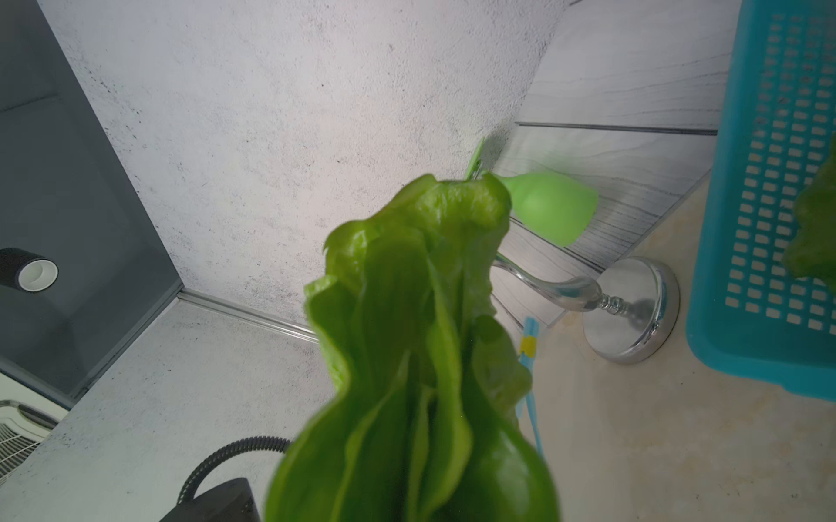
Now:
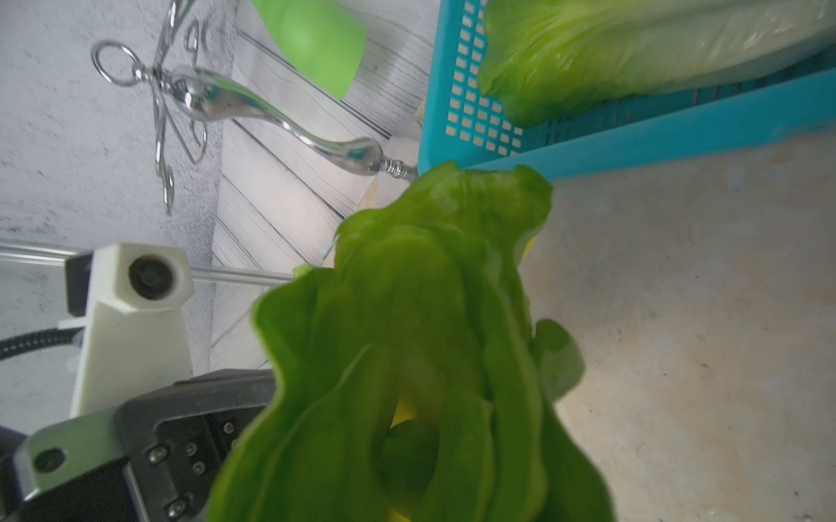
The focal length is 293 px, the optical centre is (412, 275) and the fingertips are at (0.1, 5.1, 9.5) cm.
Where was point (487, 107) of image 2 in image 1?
[786, 278]
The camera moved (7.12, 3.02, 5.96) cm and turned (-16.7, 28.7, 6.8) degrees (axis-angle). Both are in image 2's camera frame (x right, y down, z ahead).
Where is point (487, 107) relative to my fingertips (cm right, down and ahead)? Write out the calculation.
Match in image 1: (786, 278)
Lens distortion: small, but non-square pixels can throw off triangulation
Depth ~ 24.5 cm
Right of the camera ~ 6.3 cm
Down from the camera ~ -13.1 cm
Offset = (right, down, depth) - fingertips = (6.3, -13.1, 24.5) - (0.1, 5.1, 9.5) = (6.2, -18.2, 15.0) cm
Between the fingers? no
